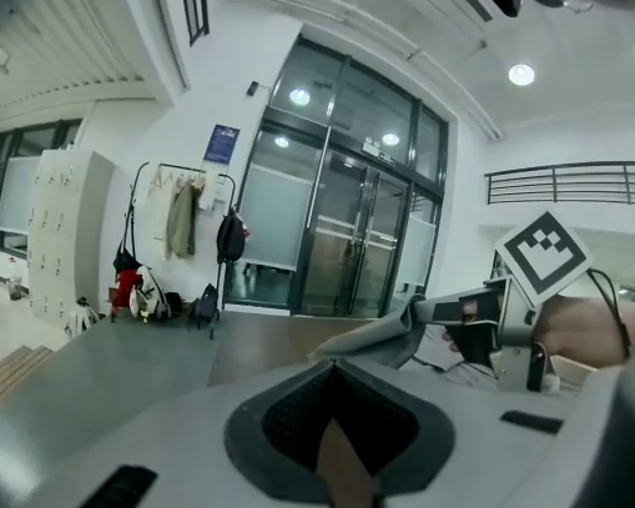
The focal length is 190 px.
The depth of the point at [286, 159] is 238 cm.
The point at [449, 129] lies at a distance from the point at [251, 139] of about 402 cm.
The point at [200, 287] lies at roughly 189 cm from the camera.
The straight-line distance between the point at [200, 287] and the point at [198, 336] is 58 cm.
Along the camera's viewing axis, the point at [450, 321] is 16 cm out.
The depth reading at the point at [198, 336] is 150 cm.
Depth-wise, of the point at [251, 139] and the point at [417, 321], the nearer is the point at [417, 321].
